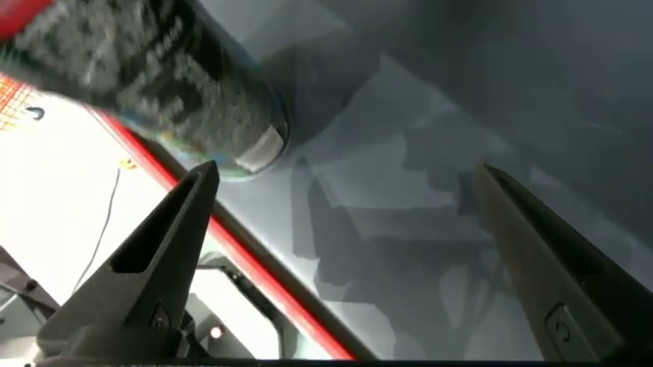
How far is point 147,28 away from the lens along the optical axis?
8.1cm

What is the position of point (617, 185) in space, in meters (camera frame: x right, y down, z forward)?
(0.172, 0.001, 0.194)

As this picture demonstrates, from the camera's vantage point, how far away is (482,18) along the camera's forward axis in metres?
0.217

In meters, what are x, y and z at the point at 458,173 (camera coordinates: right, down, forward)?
(0.082, -0.005, 0.204)

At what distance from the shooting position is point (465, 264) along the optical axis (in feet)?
0.636

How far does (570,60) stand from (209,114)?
0.222 metres

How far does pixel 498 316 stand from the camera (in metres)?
0.188

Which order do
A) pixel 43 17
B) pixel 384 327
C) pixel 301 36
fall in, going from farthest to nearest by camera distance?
1. pixel 301 36
2. pixel 384 327
3. pixel 43 17

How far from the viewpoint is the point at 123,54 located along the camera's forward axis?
8.0 cm

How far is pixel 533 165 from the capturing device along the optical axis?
0.658 ft

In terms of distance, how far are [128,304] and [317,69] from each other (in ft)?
0.613

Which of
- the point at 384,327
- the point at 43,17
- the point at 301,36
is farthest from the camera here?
the point at 301,36

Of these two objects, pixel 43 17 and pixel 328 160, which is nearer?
pixel 43 17

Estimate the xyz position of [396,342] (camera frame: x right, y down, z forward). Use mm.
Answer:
(41, 91, 189)

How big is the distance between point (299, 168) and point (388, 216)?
0.206 ft

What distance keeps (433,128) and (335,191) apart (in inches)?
2.87

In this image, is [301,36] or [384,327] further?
[301,36]

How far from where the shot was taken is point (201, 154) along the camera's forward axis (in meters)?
0.144

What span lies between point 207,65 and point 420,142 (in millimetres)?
142

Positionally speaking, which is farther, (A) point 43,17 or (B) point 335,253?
(B) point 335,253

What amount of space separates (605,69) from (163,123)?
0.252 m

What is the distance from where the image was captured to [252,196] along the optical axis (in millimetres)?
213

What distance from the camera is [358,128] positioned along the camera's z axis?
21.3 centimetres
